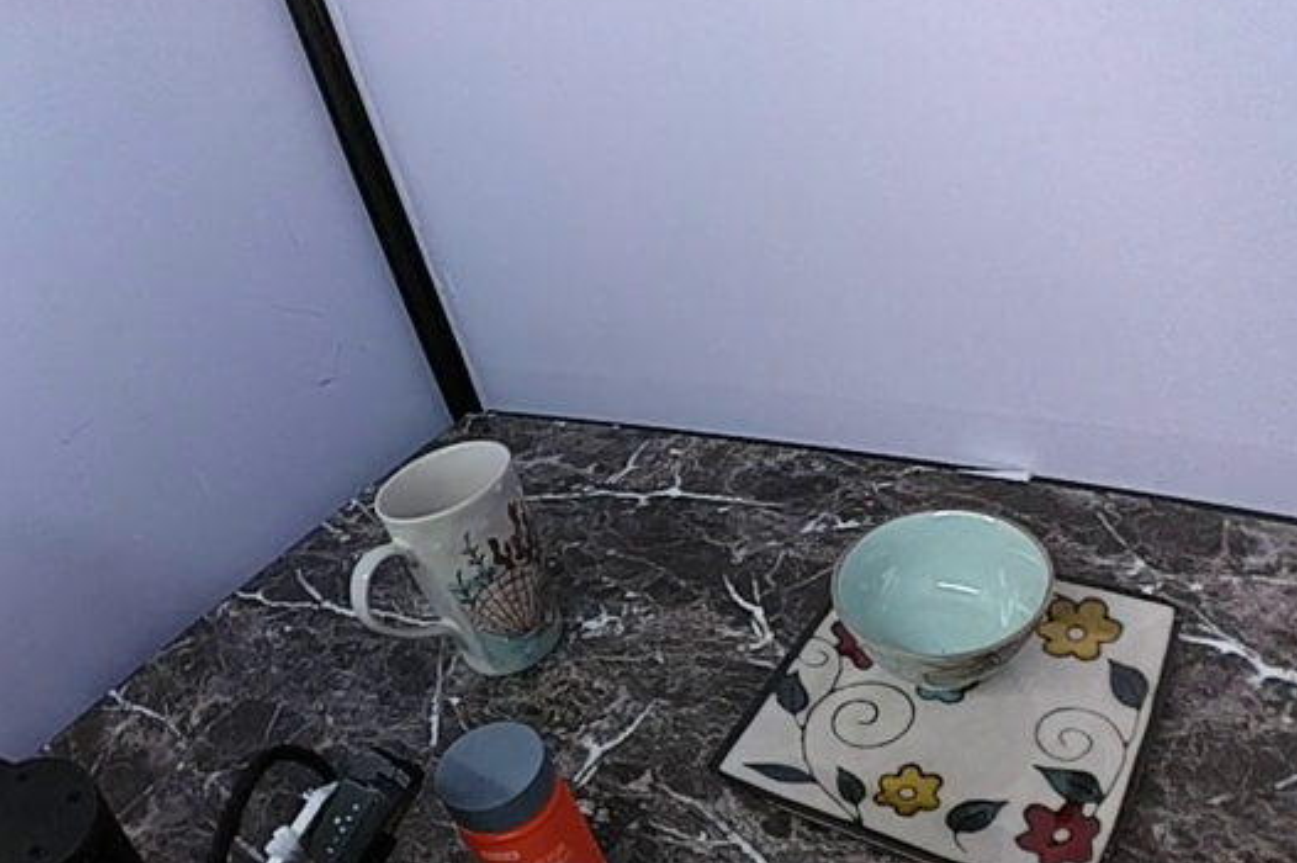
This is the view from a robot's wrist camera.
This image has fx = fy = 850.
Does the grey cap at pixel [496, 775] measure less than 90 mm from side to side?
Yes
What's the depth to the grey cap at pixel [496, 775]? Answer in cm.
34.5 cm
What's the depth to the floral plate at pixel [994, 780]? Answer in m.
0.364 m
